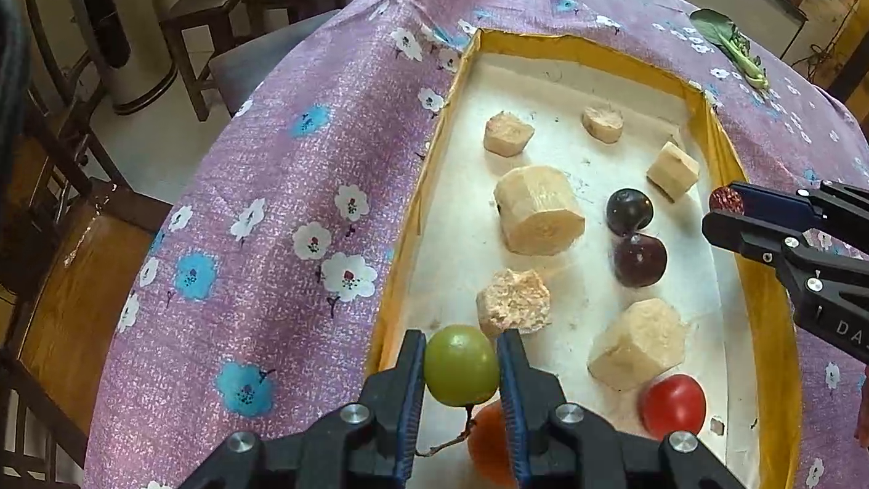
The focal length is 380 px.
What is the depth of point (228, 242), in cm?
15.5
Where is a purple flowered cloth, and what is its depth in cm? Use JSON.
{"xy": [269, 237], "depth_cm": 14.4}
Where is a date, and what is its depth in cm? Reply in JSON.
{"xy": [723, 200], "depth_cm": 16.1}
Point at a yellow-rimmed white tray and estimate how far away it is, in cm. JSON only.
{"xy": [768, 312], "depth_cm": 15.0}
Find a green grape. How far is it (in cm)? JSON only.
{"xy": [461, 365], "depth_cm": 10.3}
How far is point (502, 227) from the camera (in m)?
0.179
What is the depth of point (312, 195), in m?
0.158
